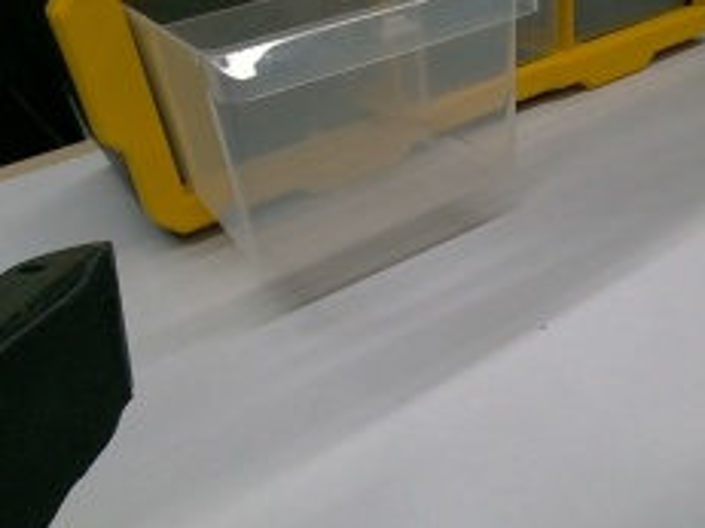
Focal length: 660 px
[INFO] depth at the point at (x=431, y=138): 24 centimeters.
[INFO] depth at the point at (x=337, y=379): 21 centimeters.
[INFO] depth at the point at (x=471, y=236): 27 centimeters.
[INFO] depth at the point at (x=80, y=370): 8 centimeters.
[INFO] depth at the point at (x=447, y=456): 18 centimeters.
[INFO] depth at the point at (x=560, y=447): 18 centimeters.
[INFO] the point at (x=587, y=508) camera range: 16 centimeters.
